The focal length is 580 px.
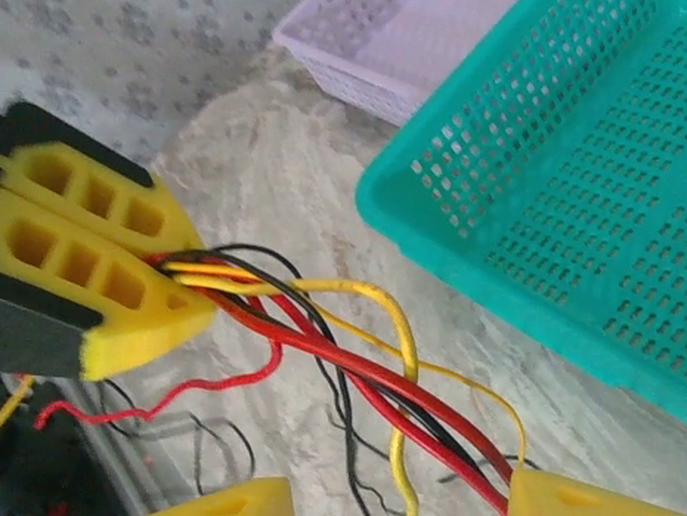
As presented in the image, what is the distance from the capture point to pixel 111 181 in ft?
0.533

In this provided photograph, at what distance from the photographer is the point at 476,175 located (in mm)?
404

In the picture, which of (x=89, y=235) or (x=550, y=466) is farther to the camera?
(x=550, y=466)

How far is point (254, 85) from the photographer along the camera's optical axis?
2.246 ft

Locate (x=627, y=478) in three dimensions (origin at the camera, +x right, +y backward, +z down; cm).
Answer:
(15.6, -29.9, 12.1)

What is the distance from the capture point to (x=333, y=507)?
14.61 inches

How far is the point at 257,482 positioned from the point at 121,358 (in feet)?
0.288

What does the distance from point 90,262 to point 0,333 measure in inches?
1.04

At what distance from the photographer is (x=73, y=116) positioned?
686 mm

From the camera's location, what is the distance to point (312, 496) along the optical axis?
1.254ft

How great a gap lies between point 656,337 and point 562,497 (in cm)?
29.4

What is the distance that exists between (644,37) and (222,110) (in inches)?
17.70

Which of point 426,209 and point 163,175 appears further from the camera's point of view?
point 163,175

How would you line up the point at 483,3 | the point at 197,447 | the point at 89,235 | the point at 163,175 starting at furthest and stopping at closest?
the point at 163,175 > the point at 483,3 > the point at 197,447 > the point at 89,235

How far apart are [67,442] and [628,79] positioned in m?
0.535

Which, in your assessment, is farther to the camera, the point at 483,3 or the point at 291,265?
the point at 483,3

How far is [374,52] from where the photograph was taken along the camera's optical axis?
607mm

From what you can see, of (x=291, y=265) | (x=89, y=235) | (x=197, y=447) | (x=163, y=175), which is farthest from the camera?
(x=163, y=175)

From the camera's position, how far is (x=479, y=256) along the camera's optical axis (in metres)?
0.415

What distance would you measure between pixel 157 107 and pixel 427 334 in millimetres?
500

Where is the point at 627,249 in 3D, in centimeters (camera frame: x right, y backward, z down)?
(18.7, -36.4, -0.6)

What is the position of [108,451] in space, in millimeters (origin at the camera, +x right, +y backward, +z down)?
(-192, -483, 159)

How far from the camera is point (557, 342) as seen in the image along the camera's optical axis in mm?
252
